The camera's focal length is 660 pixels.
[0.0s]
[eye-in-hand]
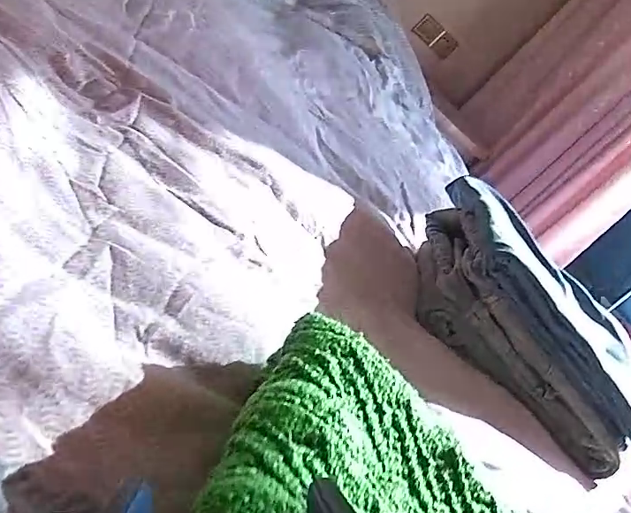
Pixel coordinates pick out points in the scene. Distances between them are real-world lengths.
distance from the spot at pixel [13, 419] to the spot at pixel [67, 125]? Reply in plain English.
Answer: 23.9 centimeters or so.
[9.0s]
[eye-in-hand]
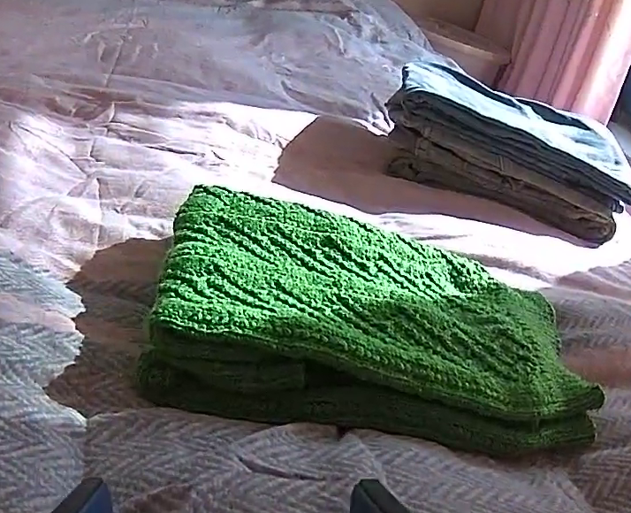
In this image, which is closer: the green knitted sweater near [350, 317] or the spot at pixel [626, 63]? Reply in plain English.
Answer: I'd say the green knitted sweater near [350, 317].
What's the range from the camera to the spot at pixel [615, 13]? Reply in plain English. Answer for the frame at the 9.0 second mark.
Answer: Around 157.3 centimeters.
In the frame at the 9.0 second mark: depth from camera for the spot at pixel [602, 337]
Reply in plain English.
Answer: Close to 51.7 centimeters.
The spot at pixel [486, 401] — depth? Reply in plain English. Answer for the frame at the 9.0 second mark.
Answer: About 36.3 centimeters.
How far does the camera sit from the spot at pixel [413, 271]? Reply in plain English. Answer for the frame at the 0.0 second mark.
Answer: The depth is 71.2 centimeters.
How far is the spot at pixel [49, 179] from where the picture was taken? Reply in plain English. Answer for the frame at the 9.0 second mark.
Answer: The camera is 54.3 centimeters from the spot at pixel [49, 179].
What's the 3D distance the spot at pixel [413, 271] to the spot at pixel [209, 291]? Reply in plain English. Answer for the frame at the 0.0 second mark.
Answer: I get 36.7 centimeters.
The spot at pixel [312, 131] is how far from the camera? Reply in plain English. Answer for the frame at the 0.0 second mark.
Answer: It's 77.8 centimeters away.
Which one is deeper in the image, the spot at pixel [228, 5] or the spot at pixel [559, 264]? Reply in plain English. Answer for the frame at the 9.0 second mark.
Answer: Probably the spot at pixel [228, 5].
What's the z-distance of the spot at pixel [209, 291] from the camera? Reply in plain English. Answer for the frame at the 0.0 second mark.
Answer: 38.5 centimeters, roughly.
